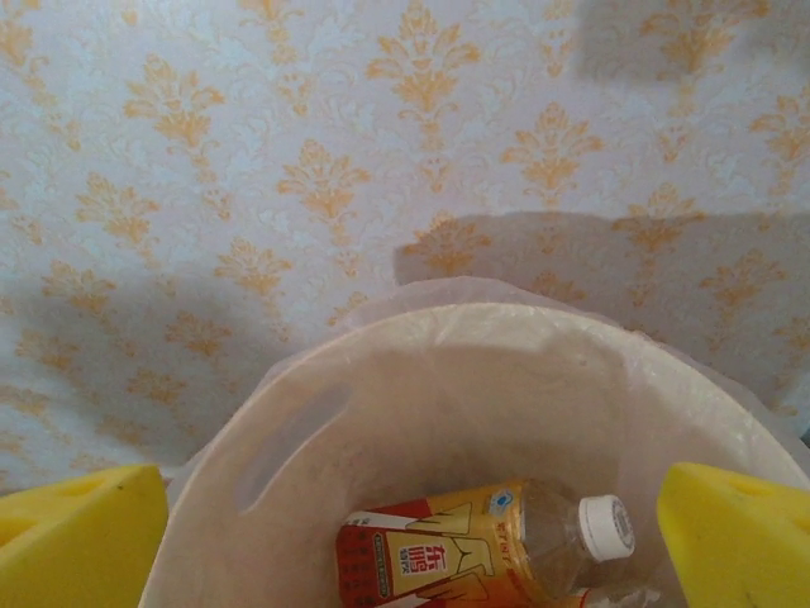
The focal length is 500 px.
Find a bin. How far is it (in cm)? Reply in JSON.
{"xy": [425, 402], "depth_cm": 32.2}
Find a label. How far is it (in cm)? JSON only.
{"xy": [439, 551], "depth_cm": 28.1}
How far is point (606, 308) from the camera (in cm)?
38.4
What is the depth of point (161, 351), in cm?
42.7
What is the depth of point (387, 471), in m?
0.353
